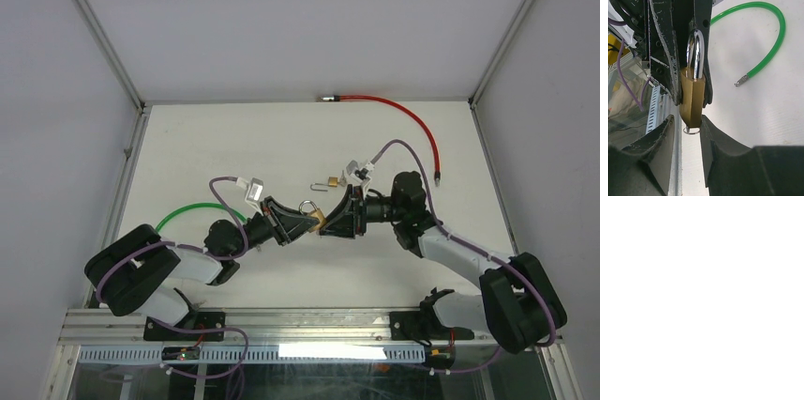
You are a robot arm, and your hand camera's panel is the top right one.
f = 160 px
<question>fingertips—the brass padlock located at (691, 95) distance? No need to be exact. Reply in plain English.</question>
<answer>From the fingertips, the distance to the brass padlock located at (691, 95) comes to 4 centimetres.</answer>
